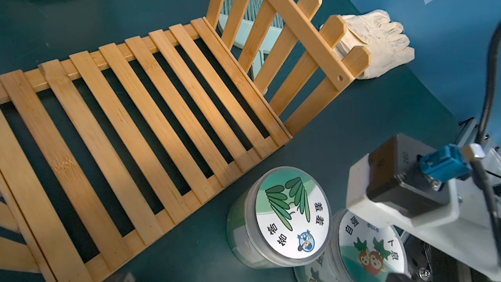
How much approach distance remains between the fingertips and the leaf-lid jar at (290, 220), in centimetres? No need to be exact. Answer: 11 cm
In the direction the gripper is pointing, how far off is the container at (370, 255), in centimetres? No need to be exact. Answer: 10 cm
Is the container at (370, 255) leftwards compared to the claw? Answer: no
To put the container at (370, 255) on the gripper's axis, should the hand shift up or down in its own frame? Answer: down
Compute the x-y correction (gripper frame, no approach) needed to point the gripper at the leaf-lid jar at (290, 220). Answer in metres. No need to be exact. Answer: right: 0.03 m / down: 0.08 m
